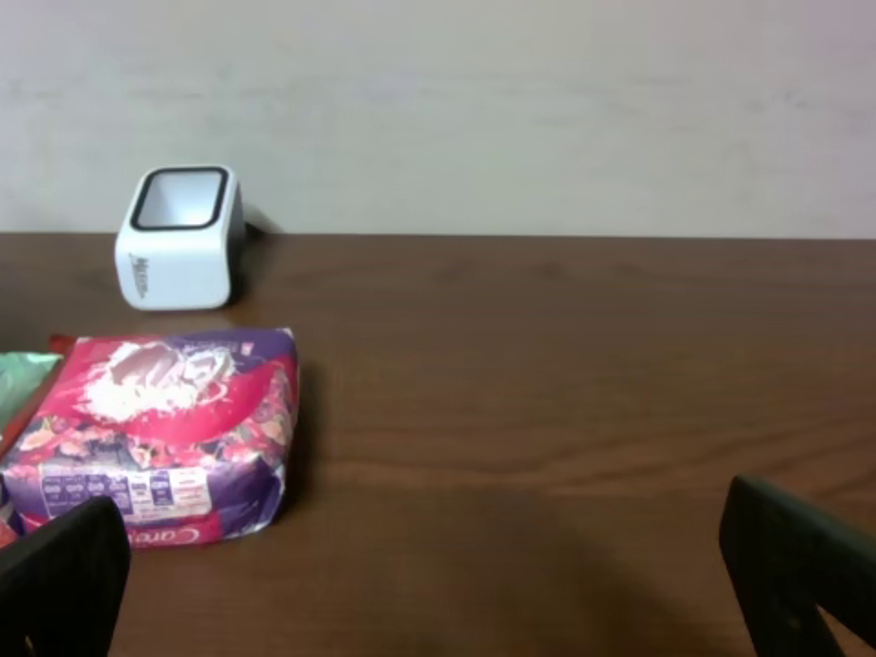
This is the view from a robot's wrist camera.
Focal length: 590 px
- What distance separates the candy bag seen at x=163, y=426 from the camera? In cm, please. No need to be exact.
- 27 cm.
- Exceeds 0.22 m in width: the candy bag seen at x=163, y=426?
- No.
